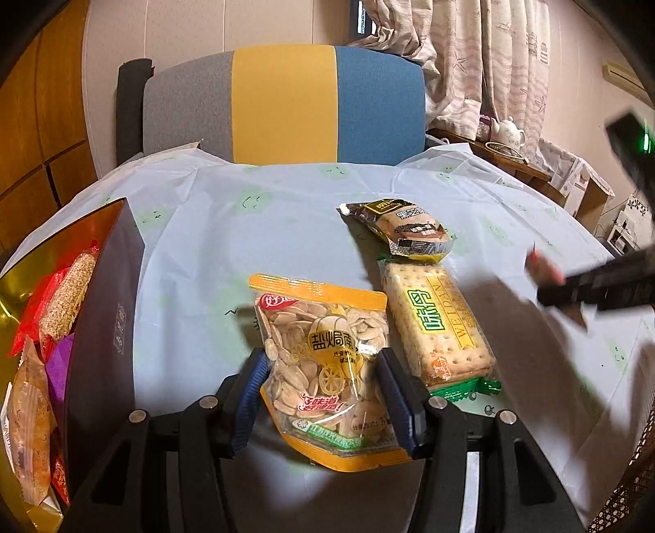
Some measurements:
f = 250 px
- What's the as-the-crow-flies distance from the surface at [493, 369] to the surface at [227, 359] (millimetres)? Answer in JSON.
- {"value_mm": 152}
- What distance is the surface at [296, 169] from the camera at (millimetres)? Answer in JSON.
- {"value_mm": 354}
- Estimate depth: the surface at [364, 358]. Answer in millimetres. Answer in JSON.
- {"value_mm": 106}
